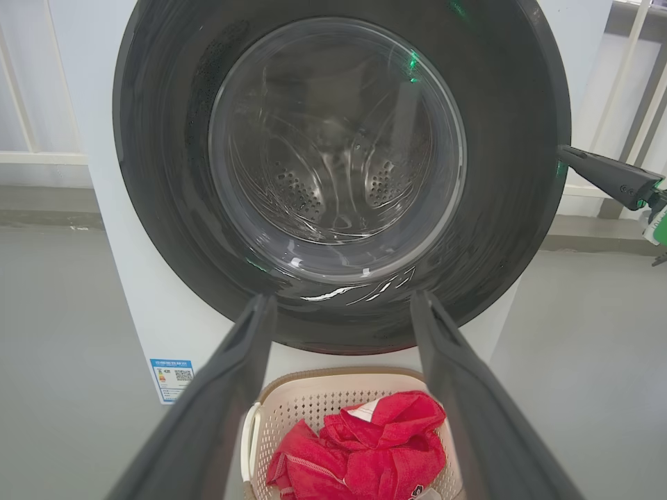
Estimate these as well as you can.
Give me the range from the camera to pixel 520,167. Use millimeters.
Approximately 370 mm.
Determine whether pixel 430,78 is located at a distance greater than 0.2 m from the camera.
Yep
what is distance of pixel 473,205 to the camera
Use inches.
It's 16.2 in away.
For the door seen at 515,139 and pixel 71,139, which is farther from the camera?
Pixel 71,139 is the more distant one.
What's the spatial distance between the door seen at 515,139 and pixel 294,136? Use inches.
My estimate is 10.5 in.
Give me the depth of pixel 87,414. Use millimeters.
Estimated at 642 mm.
